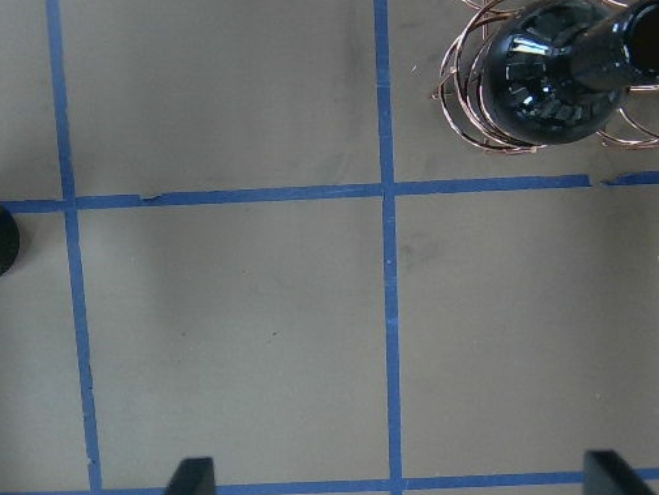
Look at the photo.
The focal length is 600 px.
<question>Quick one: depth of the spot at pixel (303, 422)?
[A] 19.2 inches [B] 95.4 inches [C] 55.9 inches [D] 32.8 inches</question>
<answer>[A] 19.2 inches</answer>
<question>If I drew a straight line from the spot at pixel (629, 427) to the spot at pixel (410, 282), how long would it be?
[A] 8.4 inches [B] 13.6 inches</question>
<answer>[A] 8.4 inches</answer>
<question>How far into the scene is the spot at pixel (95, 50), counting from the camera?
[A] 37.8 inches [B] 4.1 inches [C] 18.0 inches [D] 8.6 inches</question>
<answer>[C] 18.0 inches</answer>
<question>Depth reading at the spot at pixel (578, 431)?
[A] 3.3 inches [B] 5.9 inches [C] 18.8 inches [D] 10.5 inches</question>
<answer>[C] 18.8 inches</answer>
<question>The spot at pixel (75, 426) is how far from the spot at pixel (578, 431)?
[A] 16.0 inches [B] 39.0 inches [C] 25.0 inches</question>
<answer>[A] 16.0 inches</answer>
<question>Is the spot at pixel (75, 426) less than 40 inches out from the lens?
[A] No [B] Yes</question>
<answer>[B] Yes</answer>
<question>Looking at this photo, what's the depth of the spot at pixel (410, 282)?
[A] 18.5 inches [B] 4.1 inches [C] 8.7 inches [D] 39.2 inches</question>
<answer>[A] 18.5 inches</answer>
